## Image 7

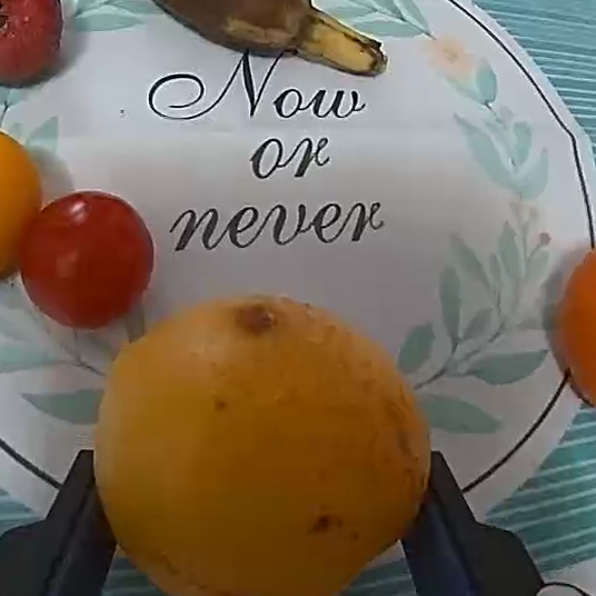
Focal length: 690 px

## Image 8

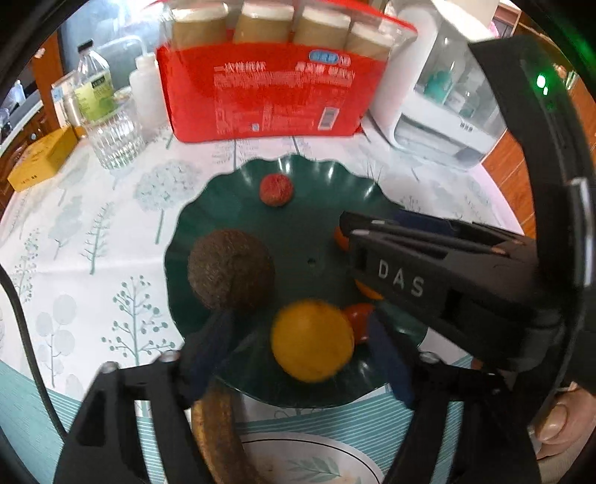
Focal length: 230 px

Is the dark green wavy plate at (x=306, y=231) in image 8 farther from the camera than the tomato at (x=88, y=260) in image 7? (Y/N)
Y
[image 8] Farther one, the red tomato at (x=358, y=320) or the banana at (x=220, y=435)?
red tomato
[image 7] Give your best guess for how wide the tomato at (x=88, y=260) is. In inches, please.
1.1
